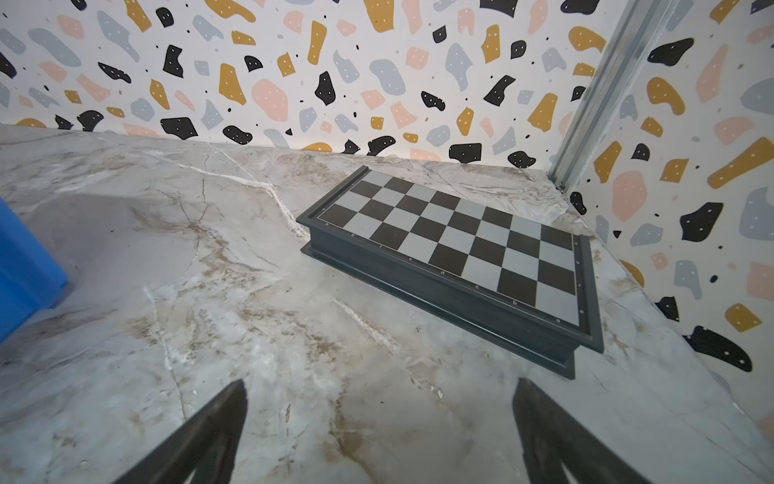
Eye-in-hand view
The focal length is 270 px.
### How far does the camera sit from the black-and-white checkered board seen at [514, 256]?
9.1 in.

### What's the left-right separation from the fingertips to the black-and-white checkered board?
Right by 4.6 in.

